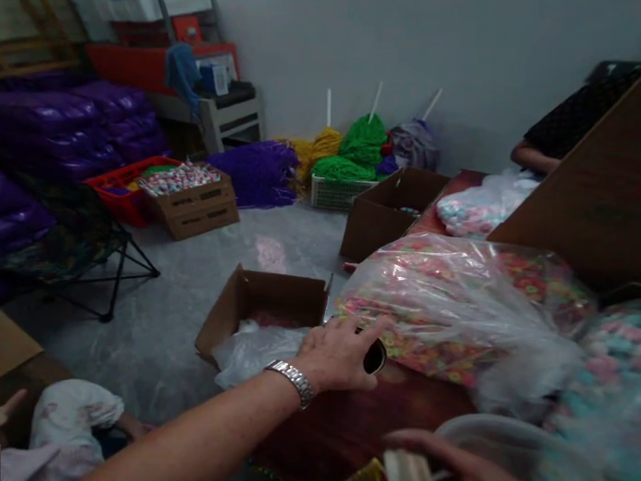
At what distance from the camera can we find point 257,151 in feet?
6.43

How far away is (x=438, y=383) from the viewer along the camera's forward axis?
1.499 ft

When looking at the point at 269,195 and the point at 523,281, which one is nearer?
the point at 523,281

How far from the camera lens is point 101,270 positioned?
4.431 ft

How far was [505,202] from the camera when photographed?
0.77 m

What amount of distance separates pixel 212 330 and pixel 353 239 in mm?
869

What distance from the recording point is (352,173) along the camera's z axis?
67.71 inches

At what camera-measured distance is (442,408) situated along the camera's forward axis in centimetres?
42.9

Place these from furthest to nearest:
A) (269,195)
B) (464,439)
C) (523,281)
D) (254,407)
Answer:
(269,195) > (523,281) > (464,439) > (254,407)

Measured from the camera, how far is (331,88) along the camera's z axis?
1854mm

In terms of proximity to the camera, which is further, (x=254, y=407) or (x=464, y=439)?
(x=464, y=439)

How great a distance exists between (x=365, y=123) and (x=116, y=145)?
1.45 meters

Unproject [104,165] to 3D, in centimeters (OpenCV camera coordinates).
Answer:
(-125.3, -57.7, 163.7)

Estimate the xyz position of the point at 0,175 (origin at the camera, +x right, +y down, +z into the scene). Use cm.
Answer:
(-118.3, -32.0, 99.1)

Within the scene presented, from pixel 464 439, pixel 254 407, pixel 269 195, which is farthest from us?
pixel 269 195

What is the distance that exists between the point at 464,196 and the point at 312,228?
1053 millimetres

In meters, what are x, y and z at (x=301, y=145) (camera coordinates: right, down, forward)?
(-0.150, -0.881, 2.194)

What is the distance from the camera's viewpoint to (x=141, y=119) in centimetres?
177.4

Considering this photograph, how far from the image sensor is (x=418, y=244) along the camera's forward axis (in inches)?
27.51

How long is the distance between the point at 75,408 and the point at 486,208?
119.5 cm

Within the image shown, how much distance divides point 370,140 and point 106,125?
1.48 metres

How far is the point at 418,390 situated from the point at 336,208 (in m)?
1.61

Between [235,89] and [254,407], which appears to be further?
[235,89]
